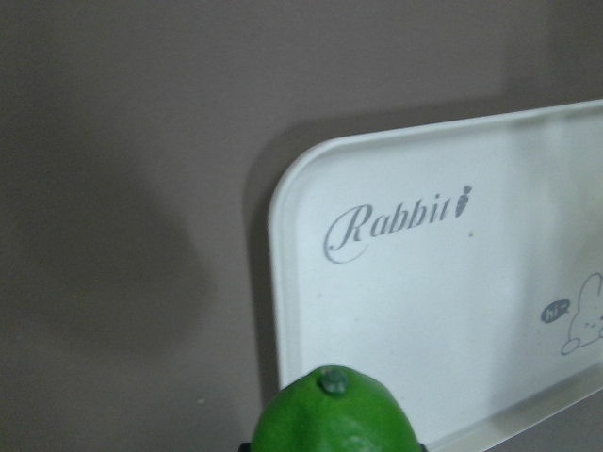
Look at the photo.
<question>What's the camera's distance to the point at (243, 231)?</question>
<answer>Approximately 0.191 m.</answer>
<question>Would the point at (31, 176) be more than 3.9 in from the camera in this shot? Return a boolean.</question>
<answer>True</answer>
